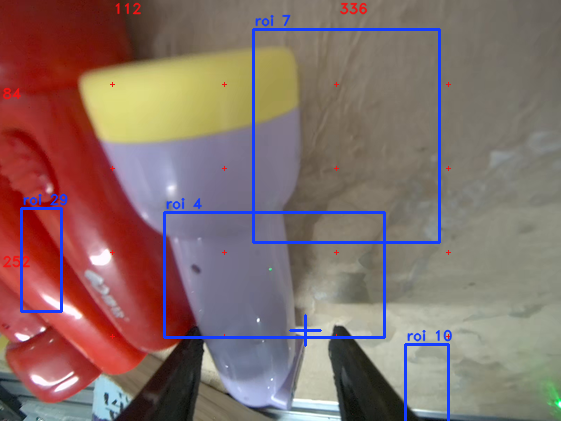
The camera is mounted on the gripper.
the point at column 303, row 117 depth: 7.7 cm
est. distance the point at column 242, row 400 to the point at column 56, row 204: 9.1 cm
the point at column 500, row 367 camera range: 11.3 cm
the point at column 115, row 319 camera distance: 7.9 cm
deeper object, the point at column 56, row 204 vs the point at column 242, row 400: the point at column 242, row 400
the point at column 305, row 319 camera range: 12.0 cm
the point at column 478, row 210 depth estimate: 8.2 cm
